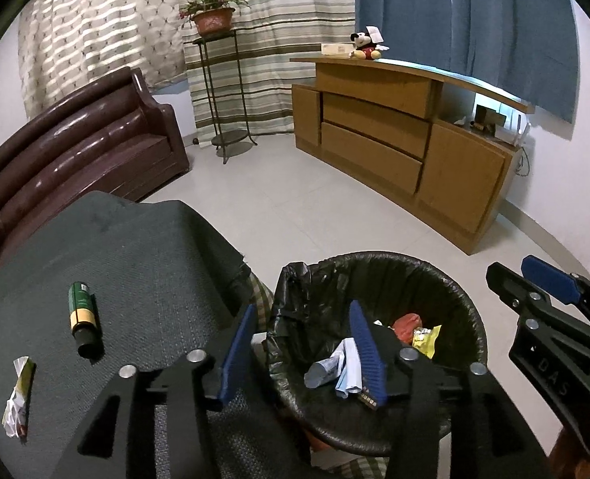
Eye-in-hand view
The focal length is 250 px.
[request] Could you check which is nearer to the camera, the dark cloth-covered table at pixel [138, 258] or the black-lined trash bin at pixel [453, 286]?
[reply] the dark cloth-covered table
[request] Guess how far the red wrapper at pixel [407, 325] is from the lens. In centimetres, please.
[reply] 28.7 cm
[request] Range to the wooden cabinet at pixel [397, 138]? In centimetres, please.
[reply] 91.8 cm
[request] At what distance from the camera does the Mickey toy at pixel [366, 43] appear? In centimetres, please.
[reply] 88.6 cm
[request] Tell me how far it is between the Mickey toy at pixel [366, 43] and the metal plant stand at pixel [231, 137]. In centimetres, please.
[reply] 112.9 cm
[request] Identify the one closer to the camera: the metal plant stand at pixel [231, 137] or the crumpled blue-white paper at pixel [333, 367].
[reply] the crumpled blue-white paper
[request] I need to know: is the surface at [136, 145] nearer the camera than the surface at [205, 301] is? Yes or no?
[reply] no
